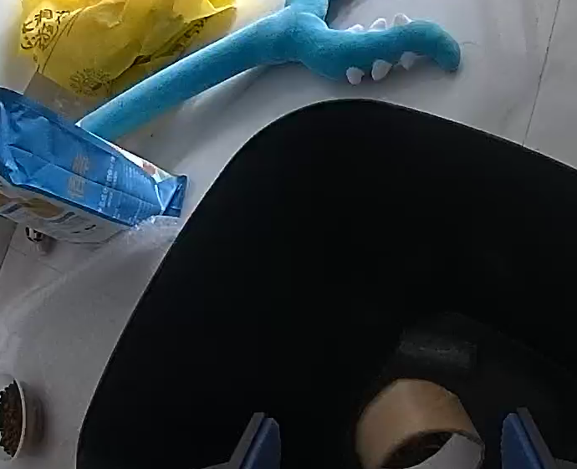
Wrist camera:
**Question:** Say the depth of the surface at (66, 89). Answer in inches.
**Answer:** about 28.2 in

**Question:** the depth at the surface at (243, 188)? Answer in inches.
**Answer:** about 8.3 in

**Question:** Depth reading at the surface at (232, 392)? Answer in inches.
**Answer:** about 10.7 in

